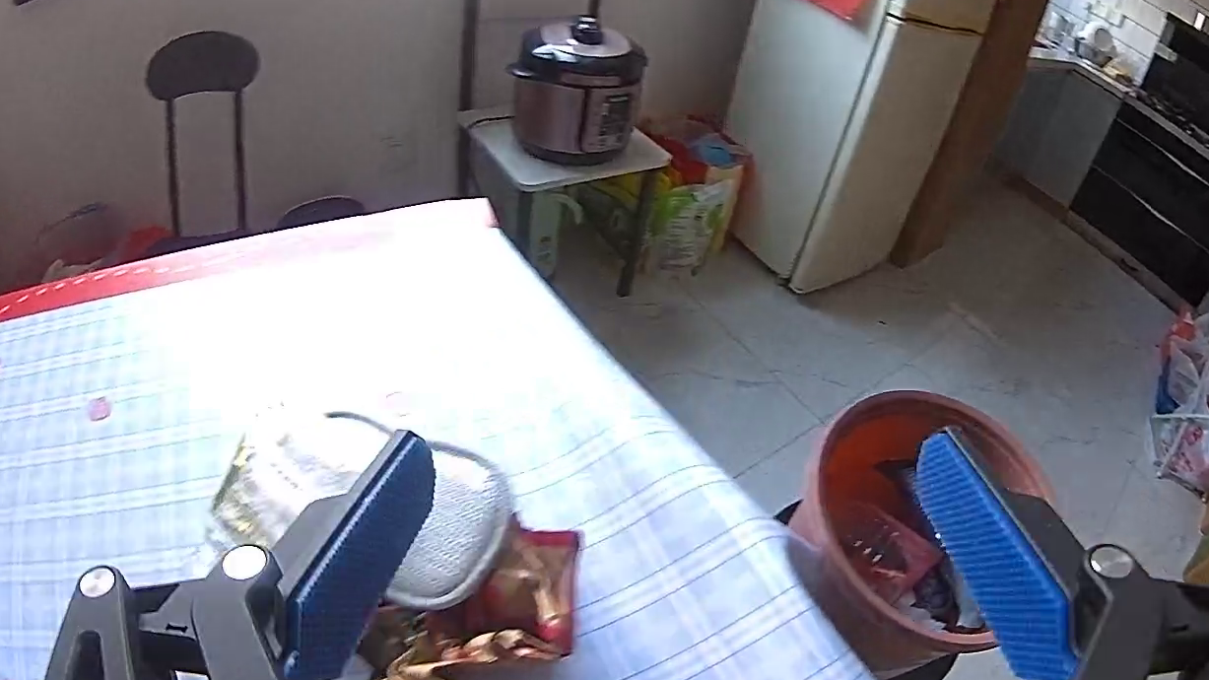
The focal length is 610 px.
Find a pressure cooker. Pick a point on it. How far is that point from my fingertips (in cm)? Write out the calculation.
Where the fingertips would meet: pixel (678, 428), depth ≈ 13.1 cm
Pressure cooker: pixel (576, 74), depth ≈ 111.9 cm
Ahead = object depth - fingertip depth = 111.9 - 13.1 = 98.8 cm
Right of the fingertips ≈ -19.6 cm
Down from the fingertips ≈ -40.8 cm
Total distance = √(ahead² + right² + down²) = √(98.8² + (-19.6)² + (-40.8)²) = 108.7 cm
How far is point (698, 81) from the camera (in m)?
1.82
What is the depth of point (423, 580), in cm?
24.0
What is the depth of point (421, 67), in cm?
126.6
